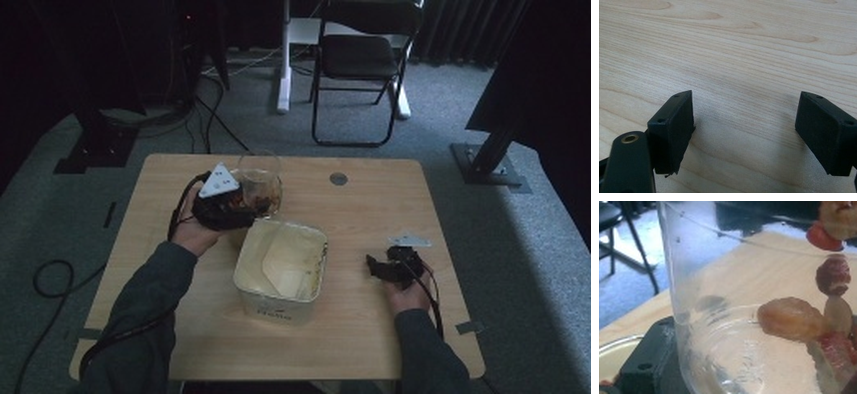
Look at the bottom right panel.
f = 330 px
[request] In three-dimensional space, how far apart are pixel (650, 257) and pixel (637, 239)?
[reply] 0.45 meters.
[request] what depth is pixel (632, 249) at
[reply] 1.83 meters.
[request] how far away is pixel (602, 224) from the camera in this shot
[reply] 1.23 meters.
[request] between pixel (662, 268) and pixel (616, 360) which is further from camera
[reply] Pixel (662, 268).
